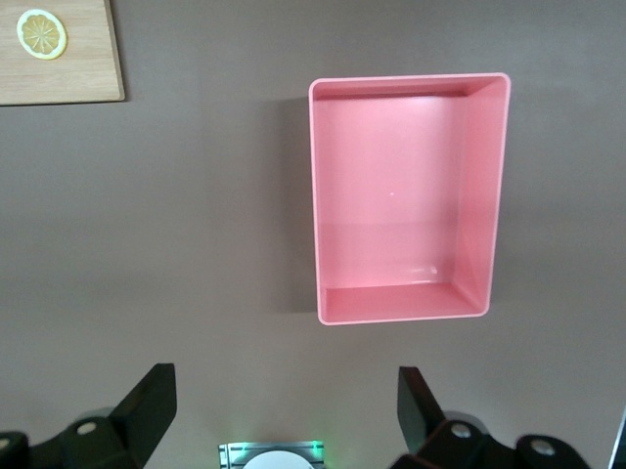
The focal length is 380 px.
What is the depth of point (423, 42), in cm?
52.3
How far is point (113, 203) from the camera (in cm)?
56.8
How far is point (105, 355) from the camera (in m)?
0.638
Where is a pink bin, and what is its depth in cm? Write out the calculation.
Pixel: (407, 149)
Edge pixels: (314, 202), (499, 196)
Size in pixels = sqrt((499 - 314)^2 + (202 - 196)^2) = 185 px
Real size: about 25.7 cm
Distance from the camera = focal length * real size / size in pixels = 380 * 25.7 / 185 = 52.8 cm
